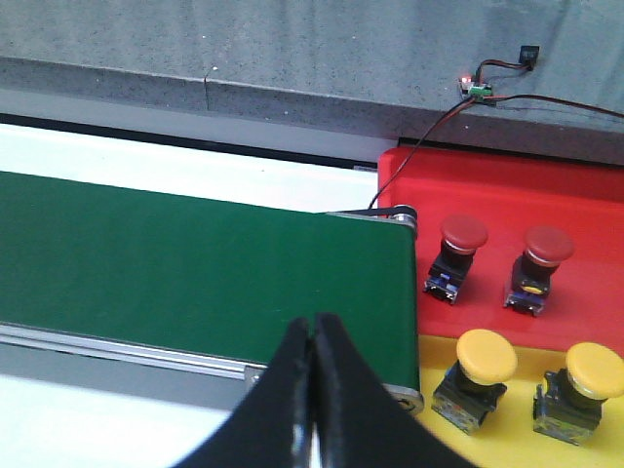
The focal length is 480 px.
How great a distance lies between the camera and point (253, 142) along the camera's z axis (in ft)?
1.92

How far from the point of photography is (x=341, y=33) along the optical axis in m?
0.64

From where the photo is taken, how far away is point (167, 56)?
555 mm

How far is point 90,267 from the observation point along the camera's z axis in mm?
356

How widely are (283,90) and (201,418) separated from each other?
1.085ft

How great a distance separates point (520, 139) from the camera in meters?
0.51

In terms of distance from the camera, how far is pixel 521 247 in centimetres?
49.1

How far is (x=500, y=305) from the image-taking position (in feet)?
1.43

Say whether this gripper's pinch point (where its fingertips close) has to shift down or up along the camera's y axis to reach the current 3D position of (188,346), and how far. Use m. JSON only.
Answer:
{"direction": "down", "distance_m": 0.048}

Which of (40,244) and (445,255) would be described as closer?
(40,244)

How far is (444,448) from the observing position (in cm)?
6.3

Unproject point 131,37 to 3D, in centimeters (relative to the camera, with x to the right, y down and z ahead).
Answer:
(-21.5, -22.4, 58.5)

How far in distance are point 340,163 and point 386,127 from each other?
81mm

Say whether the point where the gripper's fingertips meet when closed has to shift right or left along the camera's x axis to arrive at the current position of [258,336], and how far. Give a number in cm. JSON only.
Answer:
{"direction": "left", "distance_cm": 3.6}

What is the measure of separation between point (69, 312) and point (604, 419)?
1.298ft

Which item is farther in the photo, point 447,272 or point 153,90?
point 153,90

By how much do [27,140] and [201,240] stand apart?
0.34 meters

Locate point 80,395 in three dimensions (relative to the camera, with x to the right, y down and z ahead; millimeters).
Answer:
(-169, 127, 358)

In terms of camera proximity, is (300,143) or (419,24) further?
(419,24)

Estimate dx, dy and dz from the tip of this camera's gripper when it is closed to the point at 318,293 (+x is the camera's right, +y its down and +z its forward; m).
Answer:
(0.004, 0.020, 0.233)

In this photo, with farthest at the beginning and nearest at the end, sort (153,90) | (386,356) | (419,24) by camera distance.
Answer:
(419,24), (153,90), (386,356)

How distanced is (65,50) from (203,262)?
1.156 feet

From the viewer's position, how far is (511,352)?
1.033 feet

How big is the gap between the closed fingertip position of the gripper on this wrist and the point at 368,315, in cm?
22.7

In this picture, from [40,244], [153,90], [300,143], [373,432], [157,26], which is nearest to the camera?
[373,432]

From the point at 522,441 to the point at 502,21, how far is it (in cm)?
58.0

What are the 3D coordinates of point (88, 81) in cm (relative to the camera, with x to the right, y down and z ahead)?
(-24.6, -15.7, 53.9)
